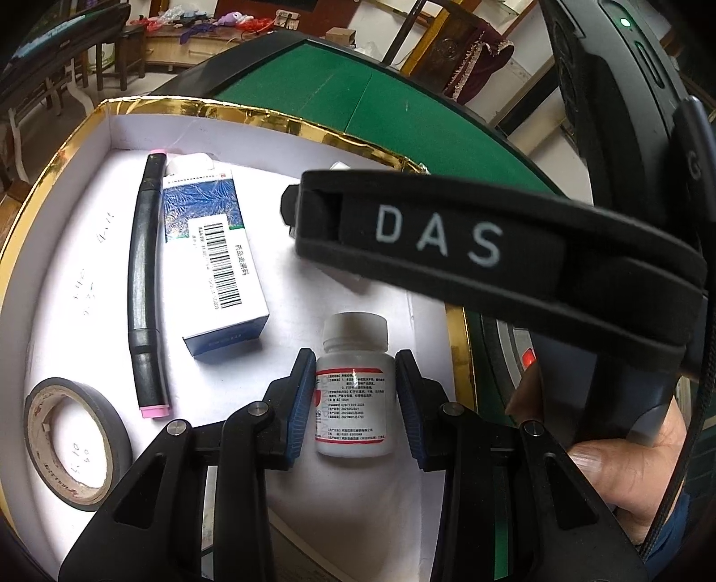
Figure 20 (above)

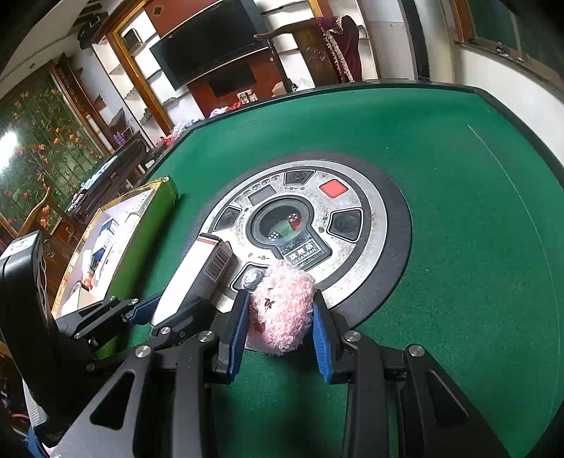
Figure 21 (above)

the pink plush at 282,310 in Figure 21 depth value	10.5 centimetres
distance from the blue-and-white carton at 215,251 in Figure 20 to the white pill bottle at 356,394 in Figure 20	8.5 centimetres
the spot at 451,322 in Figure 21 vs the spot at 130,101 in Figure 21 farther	the spot at 130,101 in Figure 21
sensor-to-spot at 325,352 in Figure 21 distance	7.3 centimetres
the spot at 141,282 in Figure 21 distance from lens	22.5 centimetres
